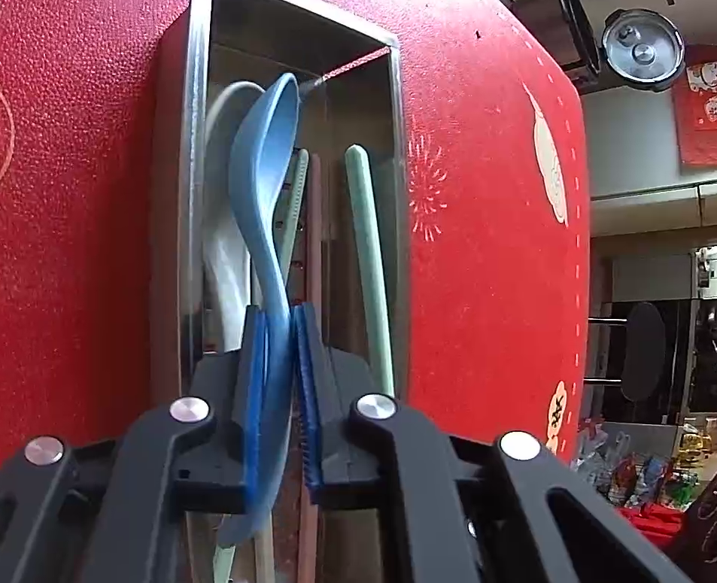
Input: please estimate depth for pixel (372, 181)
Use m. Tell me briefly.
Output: I'd say 0.185 meters.
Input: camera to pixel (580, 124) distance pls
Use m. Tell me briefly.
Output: That's 0.497 meters.
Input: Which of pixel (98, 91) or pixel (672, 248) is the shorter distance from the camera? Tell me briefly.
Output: Pixel (98, 91), I think.
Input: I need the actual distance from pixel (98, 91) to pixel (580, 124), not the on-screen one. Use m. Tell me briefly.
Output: They're about 0.535 meters apart.
